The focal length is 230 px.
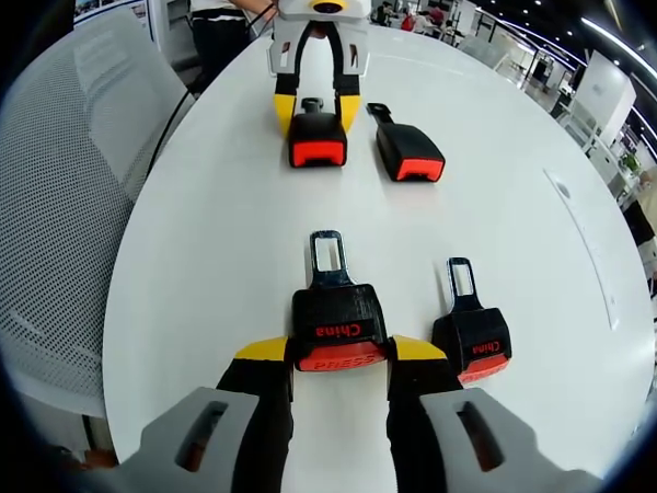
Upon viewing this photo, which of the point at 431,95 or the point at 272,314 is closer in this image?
the point at 272,314

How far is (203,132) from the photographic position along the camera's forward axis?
0.24 m

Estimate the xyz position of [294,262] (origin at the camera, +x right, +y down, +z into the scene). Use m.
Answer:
(-0.024, 0.011, 0.160)

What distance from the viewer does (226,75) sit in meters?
0.37

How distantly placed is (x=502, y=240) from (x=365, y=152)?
16.8 centimetres

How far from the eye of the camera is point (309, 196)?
19.1cm

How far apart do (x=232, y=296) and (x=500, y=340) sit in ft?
0.59

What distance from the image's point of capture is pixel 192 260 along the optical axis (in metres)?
0.15

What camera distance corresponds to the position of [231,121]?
0.26m

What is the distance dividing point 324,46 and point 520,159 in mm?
613

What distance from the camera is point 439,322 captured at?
5.17 inches

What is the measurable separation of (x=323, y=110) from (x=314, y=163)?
129 millimetres

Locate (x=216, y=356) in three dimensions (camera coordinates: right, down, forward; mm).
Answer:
(-71, 69, 122)

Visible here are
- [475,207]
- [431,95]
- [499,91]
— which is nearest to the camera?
[475,207]

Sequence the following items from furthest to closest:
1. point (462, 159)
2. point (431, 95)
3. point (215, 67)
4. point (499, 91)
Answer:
point (215, 67), point (499, 91), point (431, 95), point (462, 159)

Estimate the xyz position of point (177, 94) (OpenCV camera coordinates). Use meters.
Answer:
(-0.249, -0.246, 0.260)

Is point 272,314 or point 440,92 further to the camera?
point 440,92

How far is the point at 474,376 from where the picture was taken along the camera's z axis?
105 mm

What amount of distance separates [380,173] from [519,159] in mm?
286

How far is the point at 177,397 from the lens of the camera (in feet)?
0.34

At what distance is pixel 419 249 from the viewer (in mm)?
172

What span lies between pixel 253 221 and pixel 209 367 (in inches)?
4.42

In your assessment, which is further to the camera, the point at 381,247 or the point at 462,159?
the point at 462,159
